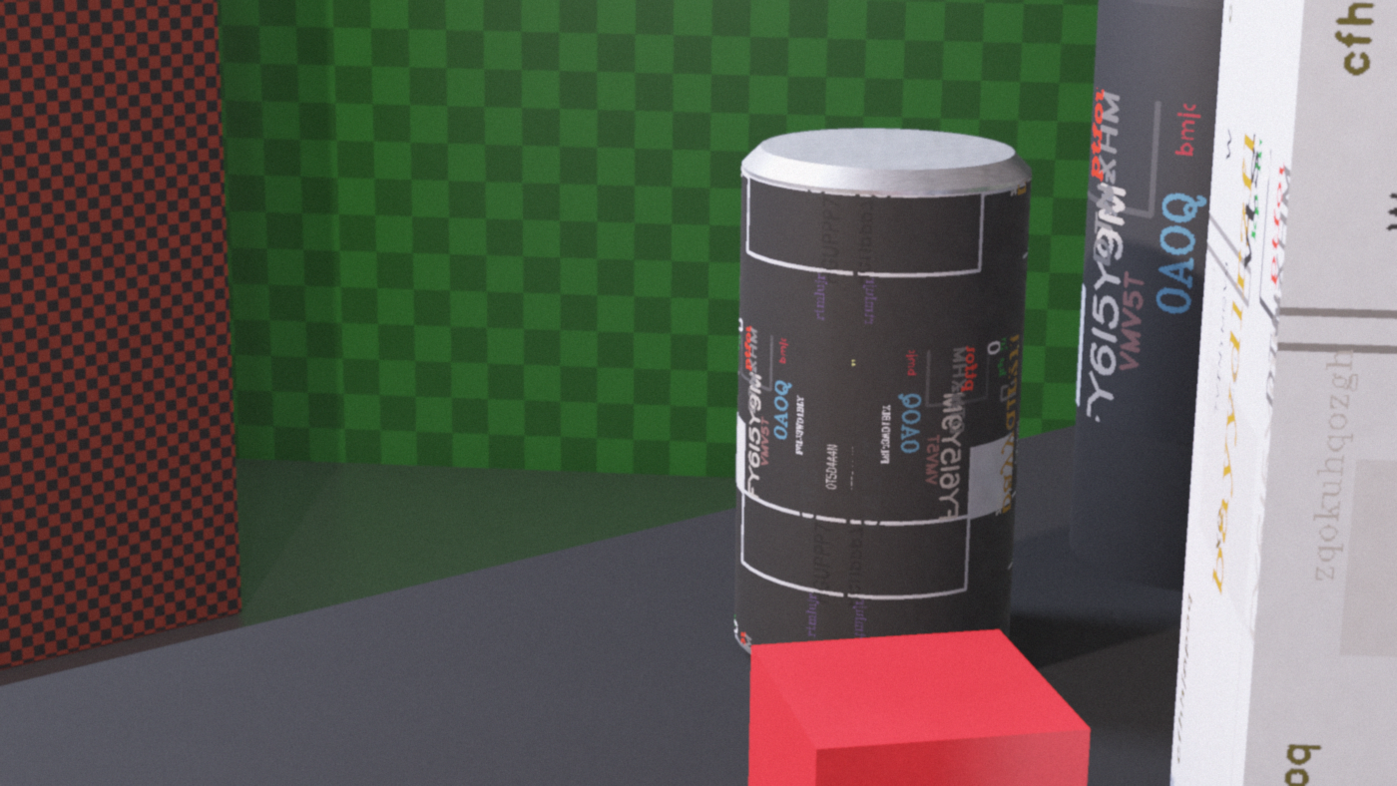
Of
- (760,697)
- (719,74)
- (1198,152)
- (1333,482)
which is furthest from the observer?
(719,74)

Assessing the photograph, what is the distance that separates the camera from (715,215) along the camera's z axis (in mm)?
3743

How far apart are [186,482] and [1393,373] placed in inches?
113.97

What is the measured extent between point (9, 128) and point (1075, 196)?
1638 millimetres

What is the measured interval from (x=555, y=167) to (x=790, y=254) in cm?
324.8

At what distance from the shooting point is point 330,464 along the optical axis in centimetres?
389.6

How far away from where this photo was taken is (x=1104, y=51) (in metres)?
0.61

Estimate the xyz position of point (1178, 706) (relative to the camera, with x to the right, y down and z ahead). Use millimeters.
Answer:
(84, 55, 416)

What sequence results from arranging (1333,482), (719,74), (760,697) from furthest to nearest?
(719,74), (760,697), (1333,482)

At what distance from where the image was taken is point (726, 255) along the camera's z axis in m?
3.76

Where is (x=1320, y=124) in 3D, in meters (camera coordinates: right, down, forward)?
(0.085, -0.037, 0.322)

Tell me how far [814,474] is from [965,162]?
0.253ft

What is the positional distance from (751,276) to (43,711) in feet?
0.61

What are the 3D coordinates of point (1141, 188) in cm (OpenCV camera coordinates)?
(11.2, -5.2, 59.9)

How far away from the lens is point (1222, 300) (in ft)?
1.25

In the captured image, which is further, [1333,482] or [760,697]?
[760,697]

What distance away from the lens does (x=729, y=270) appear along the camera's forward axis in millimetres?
3764

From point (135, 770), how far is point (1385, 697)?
27.1cm

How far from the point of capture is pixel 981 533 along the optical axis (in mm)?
540

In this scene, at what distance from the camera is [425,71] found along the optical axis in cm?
372.5

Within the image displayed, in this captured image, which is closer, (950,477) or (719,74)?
(950,477)

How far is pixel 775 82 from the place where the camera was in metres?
3.68

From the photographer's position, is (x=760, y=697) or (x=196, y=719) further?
(x=196, y=719)
